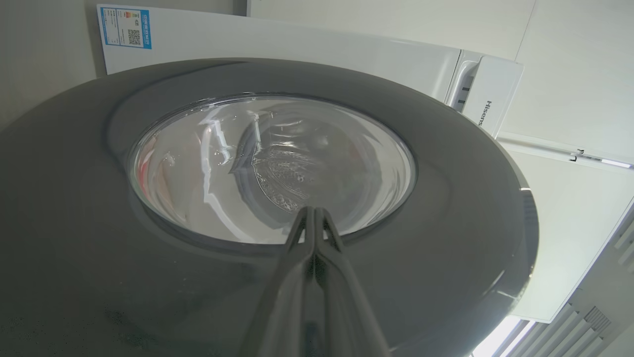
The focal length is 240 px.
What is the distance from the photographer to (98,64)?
0.47 m

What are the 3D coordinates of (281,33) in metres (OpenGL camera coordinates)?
(-0.056, 0.225, -0.391)

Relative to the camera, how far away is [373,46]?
36.6cm

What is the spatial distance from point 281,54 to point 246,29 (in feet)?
0.26

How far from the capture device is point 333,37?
0.37 m

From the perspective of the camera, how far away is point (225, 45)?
0.42 meters

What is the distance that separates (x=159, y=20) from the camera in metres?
0.42

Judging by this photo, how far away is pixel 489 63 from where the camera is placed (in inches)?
12.70

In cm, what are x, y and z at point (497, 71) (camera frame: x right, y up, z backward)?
(24.9, 13.8, -32.4)

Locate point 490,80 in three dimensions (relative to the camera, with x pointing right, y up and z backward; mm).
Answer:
(245, 128, -332)

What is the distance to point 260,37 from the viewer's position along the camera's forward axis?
15.99 inches

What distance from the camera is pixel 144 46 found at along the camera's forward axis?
0.44 metres

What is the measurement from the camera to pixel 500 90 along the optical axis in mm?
335
